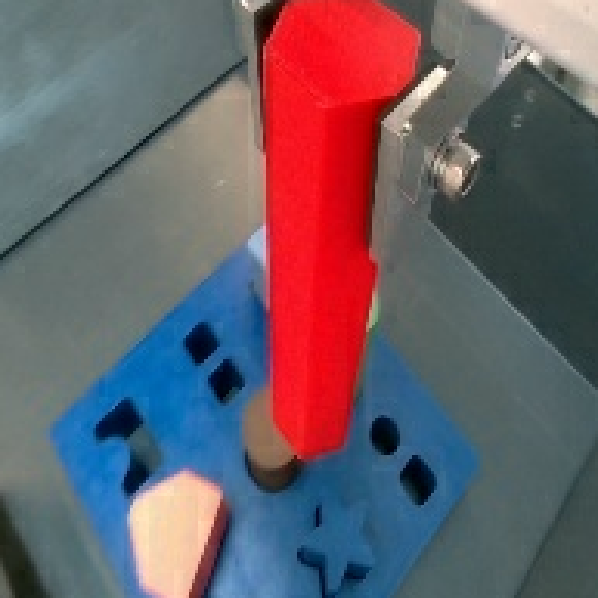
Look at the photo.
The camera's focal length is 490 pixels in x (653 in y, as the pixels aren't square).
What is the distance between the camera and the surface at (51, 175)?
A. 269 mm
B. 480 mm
B
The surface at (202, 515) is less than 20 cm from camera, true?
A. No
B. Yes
A
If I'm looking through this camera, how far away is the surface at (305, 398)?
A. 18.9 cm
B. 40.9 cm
A
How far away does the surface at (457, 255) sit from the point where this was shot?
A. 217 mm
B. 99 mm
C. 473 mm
C
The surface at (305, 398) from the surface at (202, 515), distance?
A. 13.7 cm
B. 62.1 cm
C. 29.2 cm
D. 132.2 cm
A
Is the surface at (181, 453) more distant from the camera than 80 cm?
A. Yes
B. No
B
